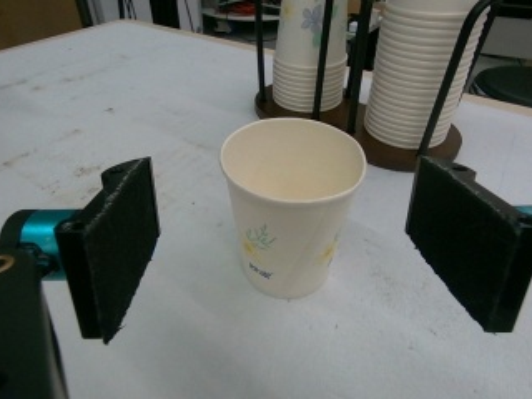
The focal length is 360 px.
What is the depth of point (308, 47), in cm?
31.9
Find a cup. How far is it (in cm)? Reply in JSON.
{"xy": [291, 160], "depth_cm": 21.0}
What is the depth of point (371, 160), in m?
0.303
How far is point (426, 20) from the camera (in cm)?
24.4
